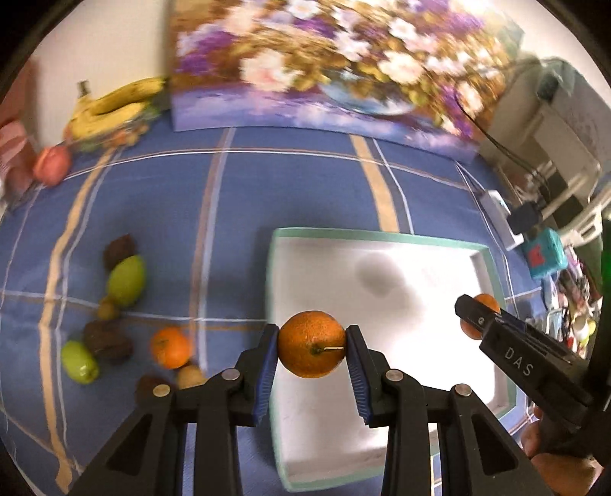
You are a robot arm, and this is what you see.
Q1. Taking 3 cm as the threshold, is the spot at column 231, row 375 beyond it from the camera? True or false?
A1. True

Q2. The spot at column 481, row 174 or the spot at column 117, row 200: which one is nearer the camera?
A2. The spot at column 117, row 200

Q3. Which of the spot at column 361, row 434 and the spot at column 506, row 216 is at the front, depth-wise?
A3. The spot at column 361, row 434

Q4. Is the separation between the spot at column 236, row 91 and the camera under 10 cm? True or false?
A4. False

Q5. From this vantage point, how far off is the spot at column 479, row 307 in centimeters? Roughly is fine.
A5. 14 cm

Q6. What distance separates the spot at column 506, row 216 from the spot at column 481, row 174 in centimeters? Roughly is fine.
A6. 16 cm

